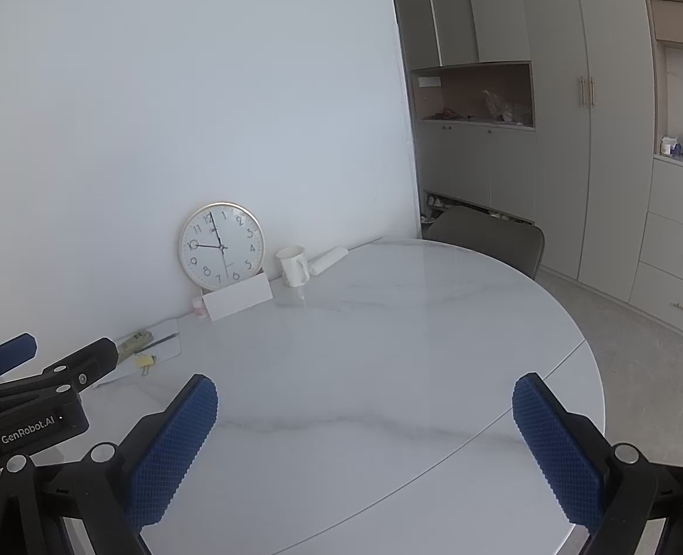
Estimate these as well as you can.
Which of pixel (137, 456) and pixel (157, 7) is the camera farther from?
[a] pixel (157, 7)
[b] pixel (137, 456)
a
Which of pixel (397, 208) and pixel (405, 10) is the camera farther from?
[a] pixel (397, 208)
[b] pixel (405, 10)
b
Which of pixel (432, 443) and pixel (422, 83) is the camera farther from?
[a] pixel (422, 83)
[b] pixel (432, 443)
a
what is distance of pixel (346, 292) to the camera
[a] 43.8 cm
[b] 146.5 cm
[c] 65.5 cm
[d] 98.0 cm
d
In three-dimensional space, how far apart are pixel (397, 208) and pixel (157, 7)?
[a] 500.9 cm
[b] 104.4 cm
[c] 228.7 cm
[d] 1097.5 cm
b
